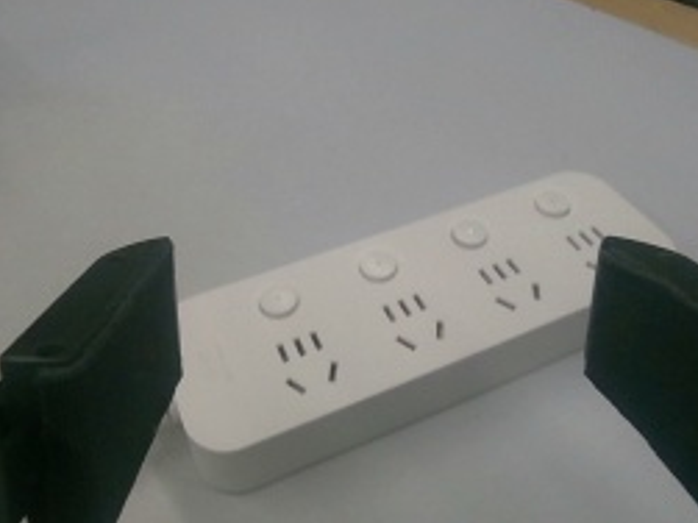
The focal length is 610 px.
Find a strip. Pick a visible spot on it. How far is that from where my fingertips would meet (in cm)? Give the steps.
Where the fingertips would meet: at (363, 271), depth ≈ 11.2 cm
Strip: at (396, 321), depth ≈ 22.1 cm
Ahead = object depth − fingertip depth = 22.1 − 11.2 = 10.9 cm
Right of the fingertips ≈ 2.0 cm
Down from the fingertips ≈ 2.5 cm
Total distance = √(ahead² + right² + down²) = √(10.9² + 2.0² + 2.5²) = 11.4 cm
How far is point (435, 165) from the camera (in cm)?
33.2
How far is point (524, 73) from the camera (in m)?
0.393
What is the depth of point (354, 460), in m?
0.218
